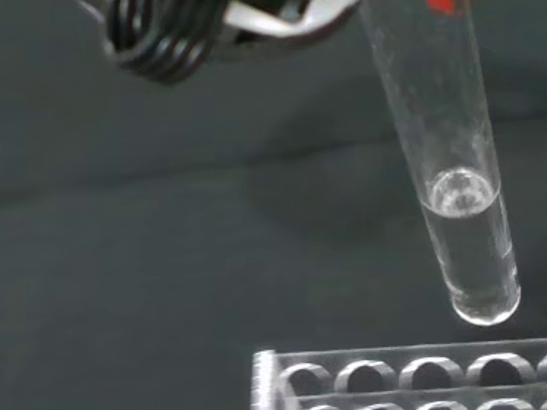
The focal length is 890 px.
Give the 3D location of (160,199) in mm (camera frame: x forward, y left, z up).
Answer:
(521, 66, 3)

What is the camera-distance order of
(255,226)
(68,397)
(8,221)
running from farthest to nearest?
(8,221) → (255,226) → (68,397)

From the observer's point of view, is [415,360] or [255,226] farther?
[255,226]

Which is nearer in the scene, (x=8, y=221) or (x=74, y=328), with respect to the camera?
(x=74, y=328)

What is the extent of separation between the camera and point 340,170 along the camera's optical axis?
1.643 ft

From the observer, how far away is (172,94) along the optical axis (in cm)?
57.7

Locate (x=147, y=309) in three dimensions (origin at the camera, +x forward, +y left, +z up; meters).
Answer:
(0.472, 0.067, -0.056)

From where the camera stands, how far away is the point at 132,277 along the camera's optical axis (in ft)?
1.60

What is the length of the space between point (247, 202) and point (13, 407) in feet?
0.54

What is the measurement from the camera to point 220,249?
48.6cm

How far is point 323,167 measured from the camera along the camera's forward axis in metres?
0.51

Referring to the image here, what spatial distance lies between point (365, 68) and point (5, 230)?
241mm

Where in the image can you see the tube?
(449, 117)

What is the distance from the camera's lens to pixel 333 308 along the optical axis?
17.51 inches

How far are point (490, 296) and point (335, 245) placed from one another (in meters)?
0.10

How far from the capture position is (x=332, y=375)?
0.35 m

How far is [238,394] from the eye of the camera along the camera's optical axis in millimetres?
428

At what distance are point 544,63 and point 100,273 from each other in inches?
10.85
